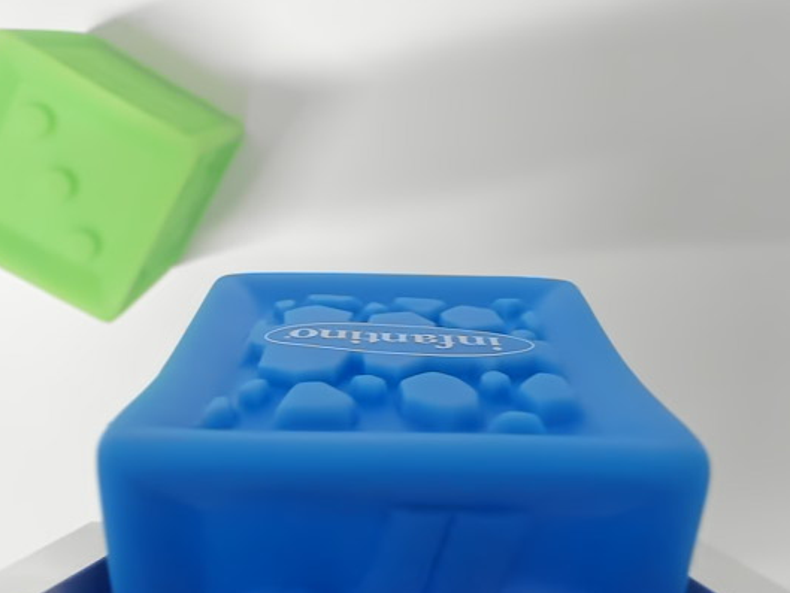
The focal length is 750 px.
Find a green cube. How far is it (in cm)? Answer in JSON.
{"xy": [81, 169], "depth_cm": 18.7}
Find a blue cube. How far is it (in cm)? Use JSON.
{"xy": [359, 456], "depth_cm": 7.1}
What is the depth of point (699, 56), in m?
0.22
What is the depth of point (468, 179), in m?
0.24
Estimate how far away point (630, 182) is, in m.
0.24
